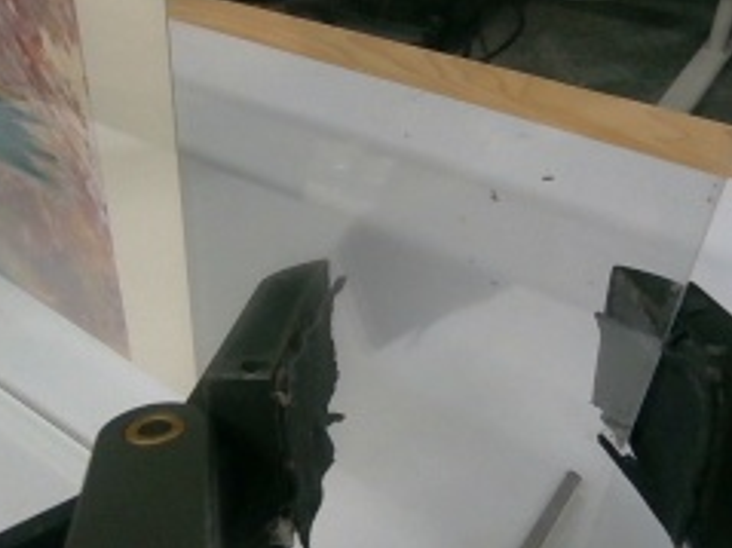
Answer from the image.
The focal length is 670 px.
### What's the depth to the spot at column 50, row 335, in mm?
around 248 mm

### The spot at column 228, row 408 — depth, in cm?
around 7.3 cm

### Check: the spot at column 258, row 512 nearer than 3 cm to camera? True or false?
false

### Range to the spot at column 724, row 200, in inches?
around 10.4 in

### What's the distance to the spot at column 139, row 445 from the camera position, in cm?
around 6.7 cm

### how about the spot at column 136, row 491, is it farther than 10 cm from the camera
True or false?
false

